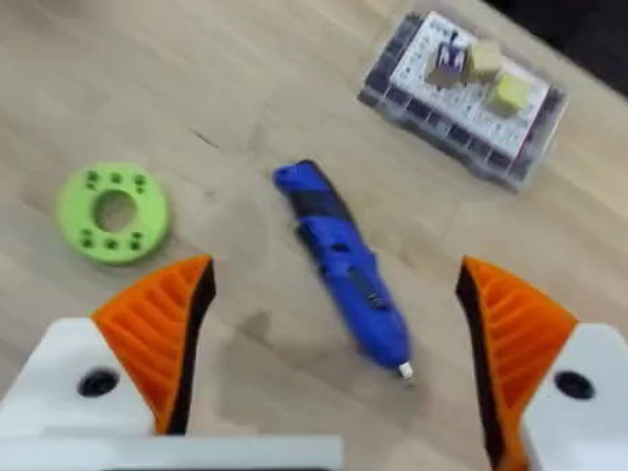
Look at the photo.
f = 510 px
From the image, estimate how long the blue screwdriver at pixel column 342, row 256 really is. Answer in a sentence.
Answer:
The longest measurement of the blue screwdriver at pixel column 342, row 256 is around 9.1 inches.
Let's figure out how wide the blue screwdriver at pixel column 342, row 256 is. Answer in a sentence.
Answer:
The estimated width of the blue screwdriver at pixel column 342, row 256 is 2.1 inches.
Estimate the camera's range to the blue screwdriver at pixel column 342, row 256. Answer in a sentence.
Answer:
The z-distance from the camera to the blue screwdriver at pixel column 342, row 256 is 17.7 inches.
